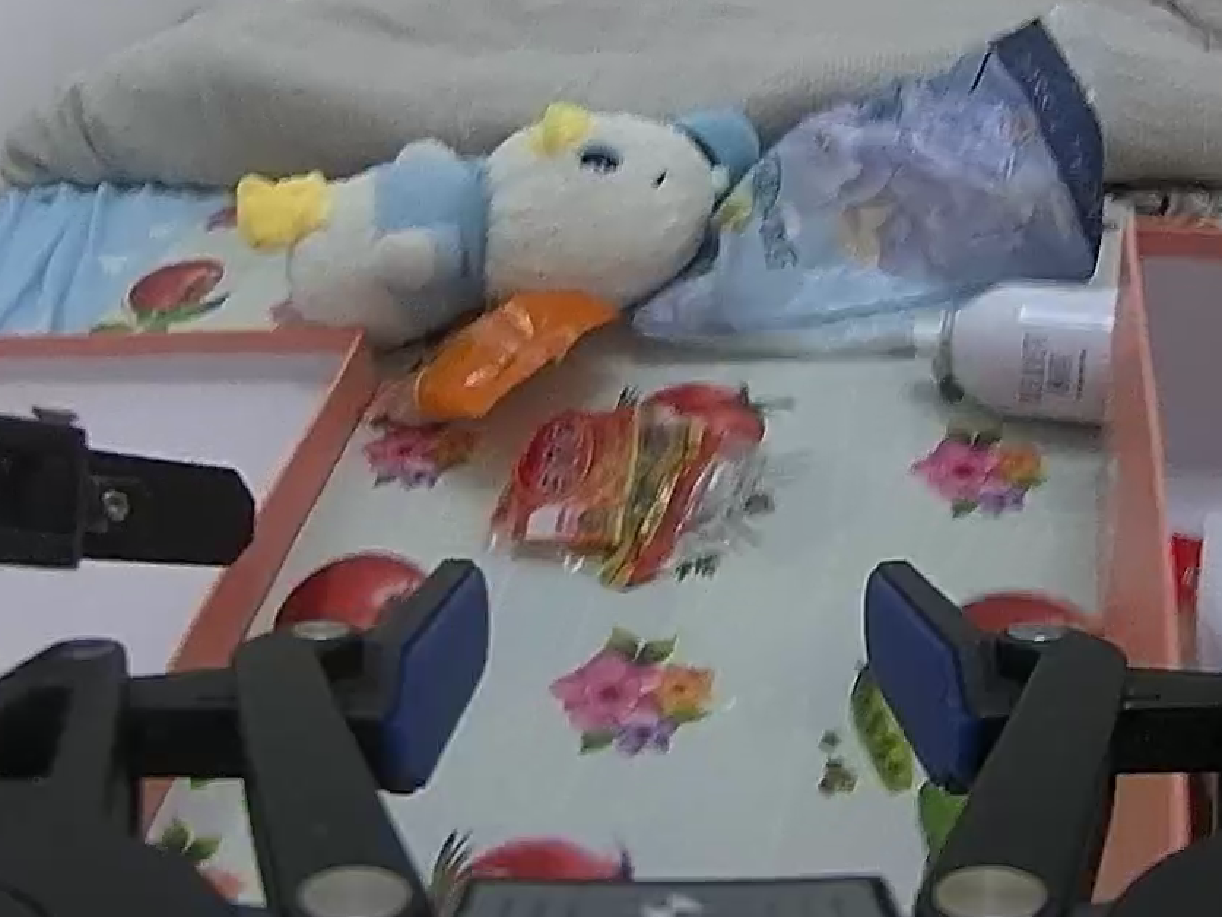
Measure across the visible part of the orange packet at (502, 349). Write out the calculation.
True span ~ 10.0 cm
Endpoints: (410, 418), (580, 292)
Span in pixels = sqrt((580 - 410)**2 + (418 - 292)**2) = 212 px
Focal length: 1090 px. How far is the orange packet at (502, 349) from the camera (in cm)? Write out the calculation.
Depth = focal length * true span / span in pixels = 1090 * 10.0 / 212 = 51.4 cm
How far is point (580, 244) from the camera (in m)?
0.520
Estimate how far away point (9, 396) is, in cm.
57.2
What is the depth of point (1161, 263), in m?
0.382
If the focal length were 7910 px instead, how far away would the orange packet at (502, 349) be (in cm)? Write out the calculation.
Depth = focal length * true span / span in pixels = 7910 * 10.0 / 212 = 373.1 cm
